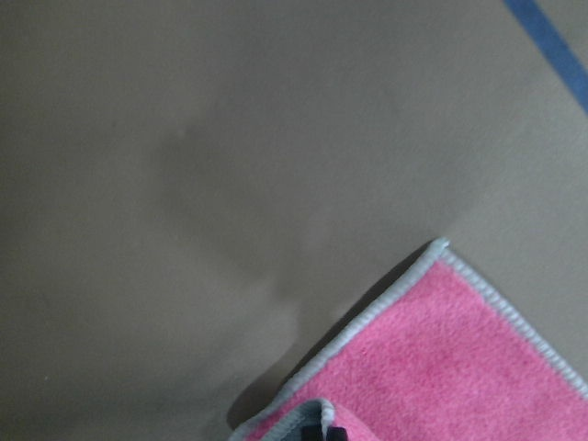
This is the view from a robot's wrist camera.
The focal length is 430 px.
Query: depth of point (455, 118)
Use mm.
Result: 180 mm
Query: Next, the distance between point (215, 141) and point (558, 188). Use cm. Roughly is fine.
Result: 15 cm
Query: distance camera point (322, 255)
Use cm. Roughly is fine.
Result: 19 cm
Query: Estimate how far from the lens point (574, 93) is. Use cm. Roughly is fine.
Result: 18 cm
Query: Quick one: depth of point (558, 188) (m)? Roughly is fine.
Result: 0.18 m
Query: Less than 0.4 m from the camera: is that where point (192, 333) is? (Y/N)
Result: Y
